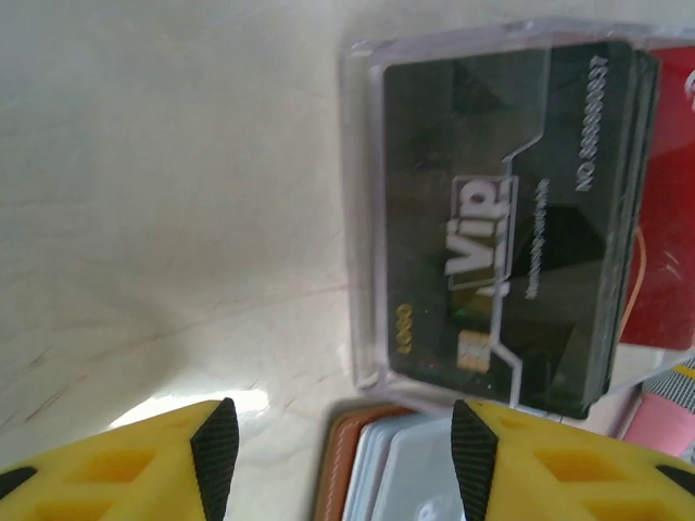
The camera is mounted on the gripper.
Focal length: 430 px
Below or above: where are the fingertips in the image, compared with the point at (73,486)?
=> above
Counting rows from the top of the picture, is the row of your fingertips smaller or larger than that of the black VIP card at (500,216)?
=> larger
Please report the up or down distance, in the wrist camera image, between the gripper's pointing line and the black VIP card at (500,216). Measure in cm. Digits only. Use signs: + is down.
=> -3.5
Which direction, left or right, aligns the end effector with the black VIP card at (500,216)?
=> right
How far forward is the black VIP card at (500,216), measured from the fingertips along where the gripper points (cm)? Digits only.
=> 3.5
